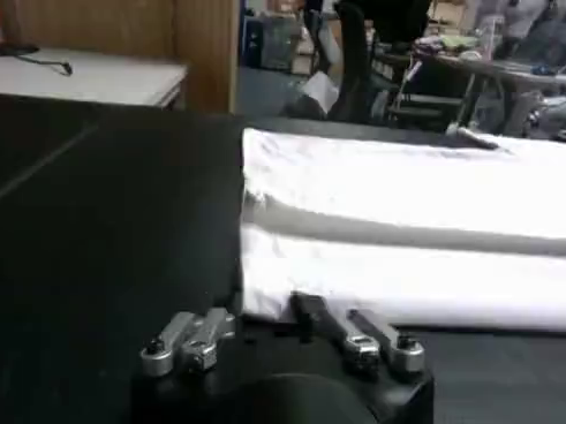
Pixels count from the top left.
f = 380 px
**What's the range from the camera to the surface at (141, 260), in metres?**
0.258

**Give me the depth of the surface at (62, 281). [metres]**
0.228

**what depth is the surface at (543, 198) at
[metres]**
0.416

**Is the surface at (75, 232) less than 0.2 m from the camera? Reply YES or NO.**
NO.

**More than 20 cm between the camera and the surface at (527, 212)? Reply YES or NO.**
YES.

